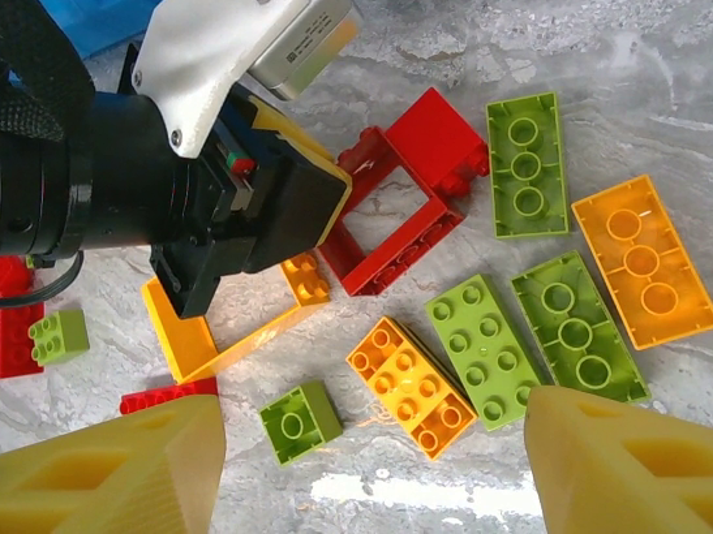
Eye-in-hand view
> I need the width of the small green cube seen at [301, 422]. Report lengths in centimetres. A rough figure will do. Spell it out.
four centimetres
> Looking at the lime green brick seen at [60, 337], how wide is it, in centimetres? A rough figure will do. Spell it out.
four centimetres
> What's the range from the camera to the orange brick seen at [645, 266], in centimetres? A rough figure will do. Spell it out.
twenty centimetres
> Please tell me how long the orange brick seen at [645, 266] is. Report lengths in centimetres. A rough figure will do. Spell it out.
six centimetres
